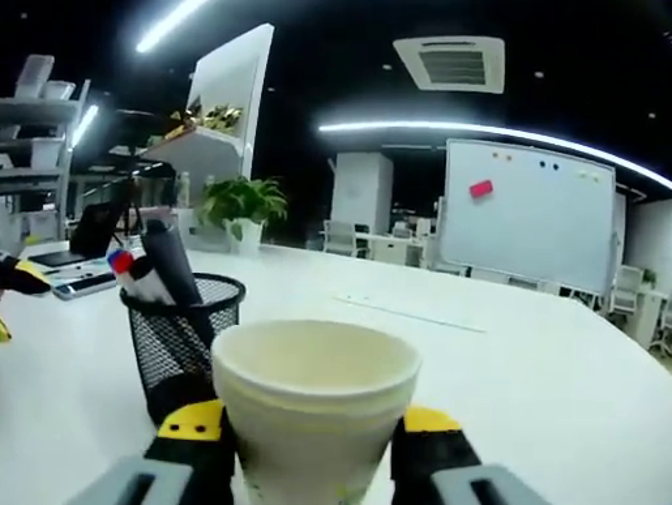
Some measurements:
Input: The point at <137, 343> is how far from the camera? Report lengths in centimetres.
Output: Looks like 13 centimetres.
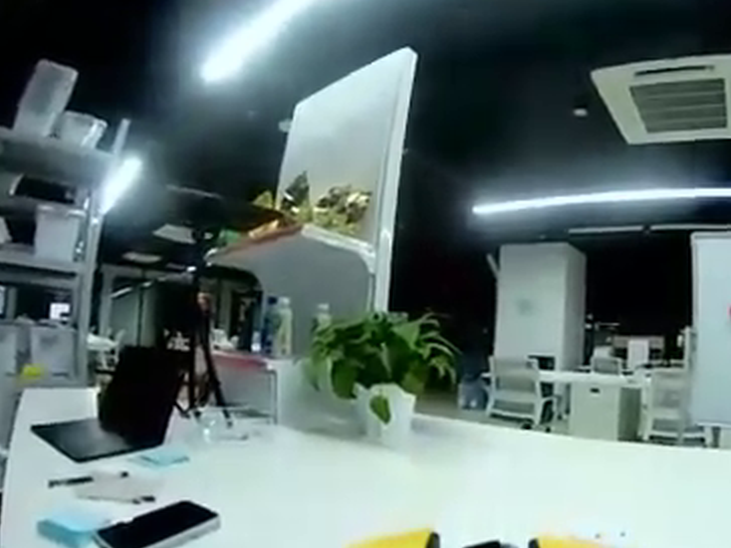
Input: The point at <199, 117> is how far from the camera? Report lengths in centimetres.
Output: Looks like 335 centimetres.
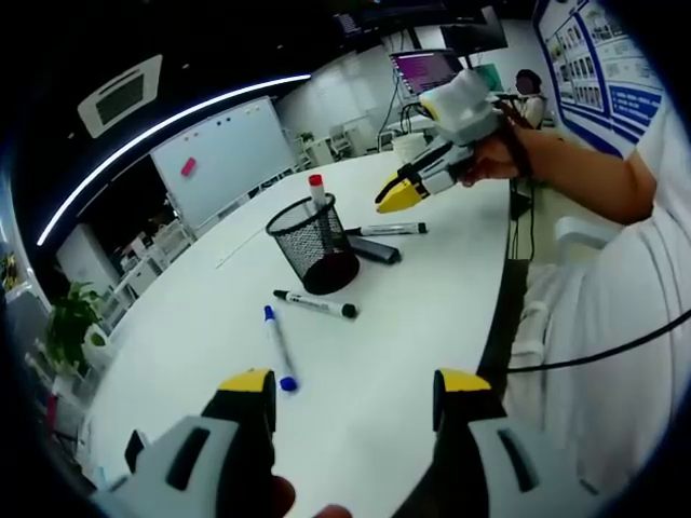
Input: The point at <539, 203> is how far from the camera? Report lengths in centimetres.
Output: Looks like 141 centimetres.
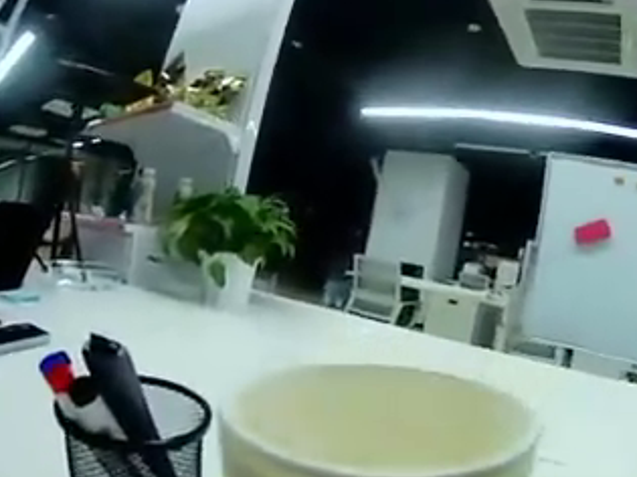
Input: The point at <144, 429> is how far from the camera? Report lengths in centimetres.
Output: Looks like 17 centimetres.
